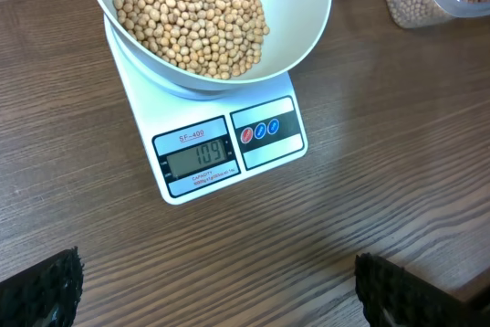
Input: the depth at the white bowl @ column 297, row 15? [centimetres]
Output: 23.4 cm
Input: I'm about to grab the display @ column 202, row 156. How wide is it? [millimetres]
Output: 20 mm
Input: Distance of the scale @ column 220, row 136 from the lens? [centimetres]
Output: 26.4 cm
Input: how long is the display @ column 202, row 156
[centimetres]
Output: 5.0 cm
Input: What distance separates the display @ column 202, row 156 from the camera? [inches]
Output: 10.2 in
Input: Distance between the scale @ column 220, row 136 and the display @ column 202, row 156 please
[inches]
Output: 1.0 in
